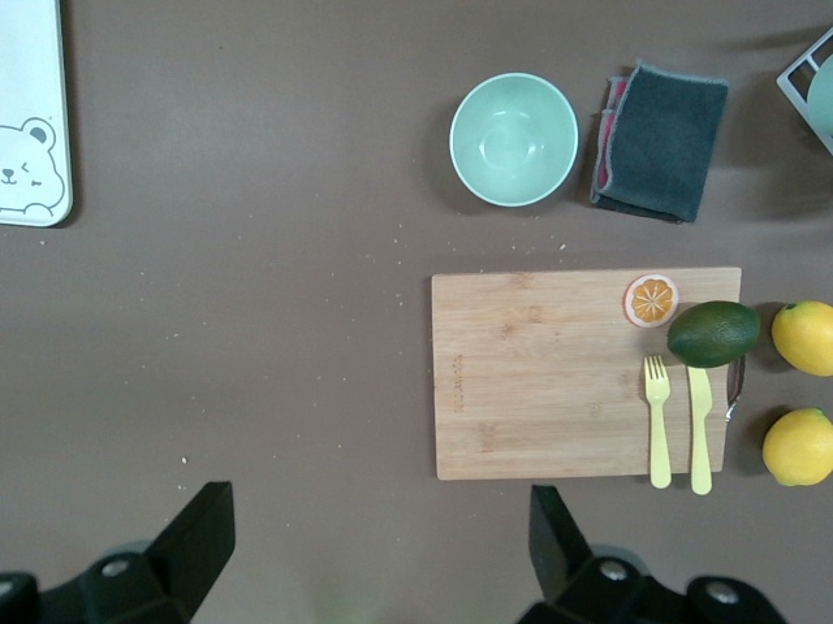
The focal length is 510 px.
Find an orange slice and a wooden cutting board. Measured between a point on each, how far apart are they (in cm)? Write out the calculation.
Orange slice: at (652, 298), depth ≈ 53.0 cm
Wooden cutting board: at (539, 382), depth ≈ 55.5 cm
Offset in the image plane ≈ 14.7 cm
Depth offset = 55.5 - 53.0 = 2.5 cm
Total distance = sqrt(offset in the image plane^2 + depth offset^2) = sqrt(14.7^2 + 2.5^2) = 14.9 cm
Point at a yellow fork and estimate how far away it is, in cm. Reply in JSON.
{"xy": [657, 389], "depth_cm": 54.2}
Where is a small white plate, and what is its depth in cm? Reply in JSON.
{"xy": [35, 181], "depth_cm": 53.2}
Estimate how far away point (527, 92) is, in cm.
47.6
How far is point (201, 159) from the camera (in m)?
0.530
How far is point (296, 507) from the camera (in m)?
0.606
